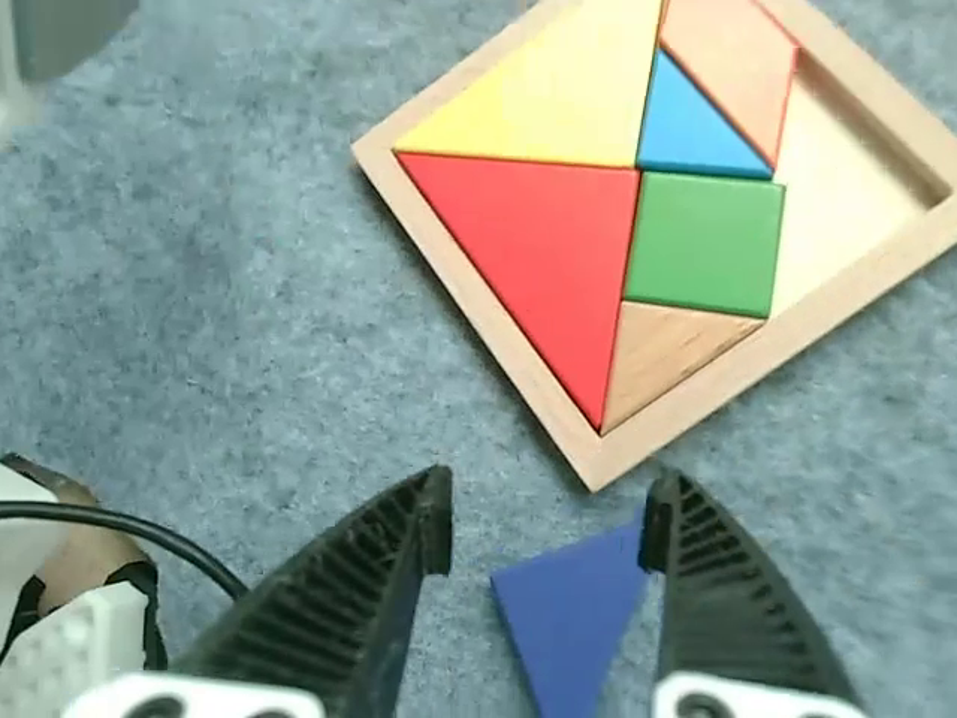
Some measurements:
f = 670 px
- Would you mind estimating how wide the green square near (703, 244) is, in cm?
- I'd put it at 3.4 centimeters.
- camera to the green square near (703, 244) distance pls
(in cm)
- Somewhere near 16.7 centimeters.
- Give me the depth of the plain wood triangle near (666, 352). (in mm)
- Roughly 164 millimeters from the viewpoint.
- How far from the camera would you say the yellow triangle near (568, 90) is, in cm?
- 18.0 centimeters from the camera.
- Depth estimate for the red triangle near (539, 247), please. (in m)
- Estimated at 0.176 meters.
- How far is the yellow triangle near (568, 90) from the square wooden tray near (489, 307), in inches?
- Close to 2.4 inches.
